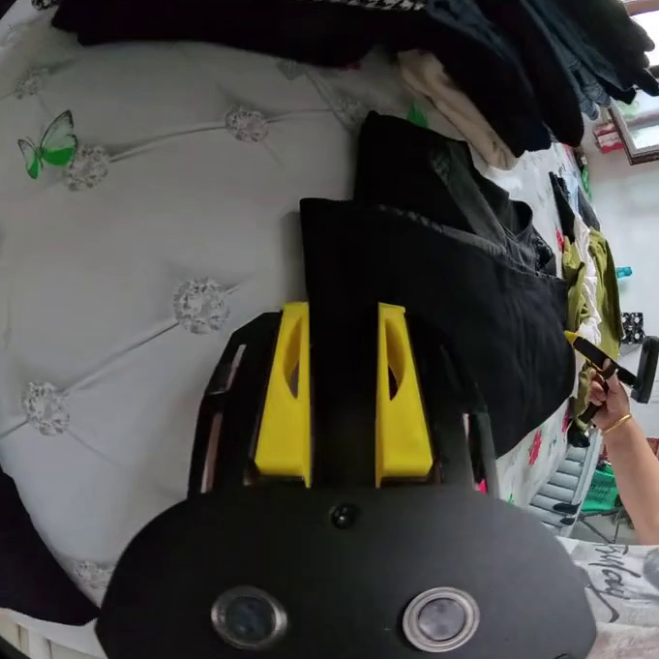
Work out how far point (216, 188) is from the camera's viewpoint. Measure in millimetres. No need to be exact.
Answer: Along the camera's viewing axis, point (216, 188) is 176 millimetres out.
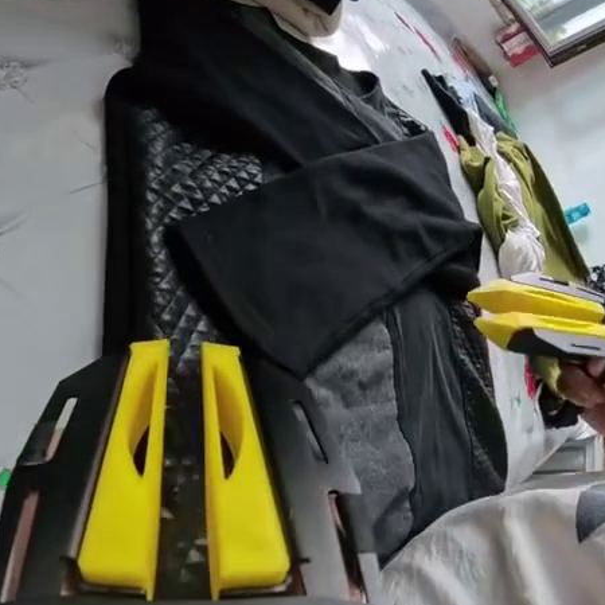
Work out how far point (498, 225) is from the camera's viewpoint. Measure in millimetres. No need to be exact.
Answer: Along the camera's viewing axis, point (498, 225) is 847 millimetres out.
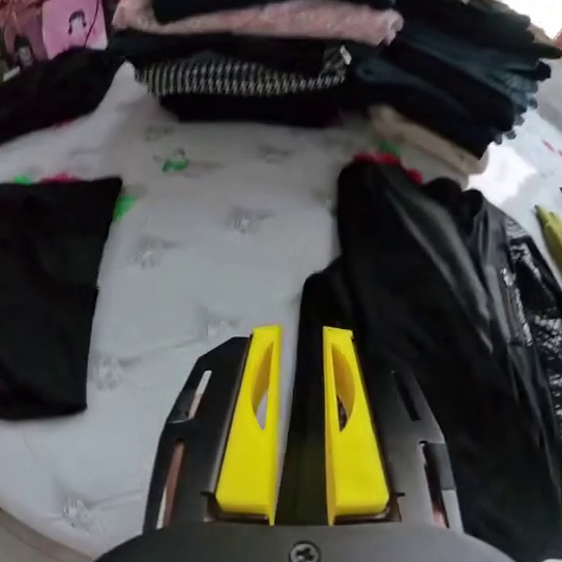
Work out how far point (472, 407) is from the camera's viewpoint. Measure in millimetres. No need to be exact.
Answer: Along the camera's viewing axis, point (472, 407) is 299 millimetres out.
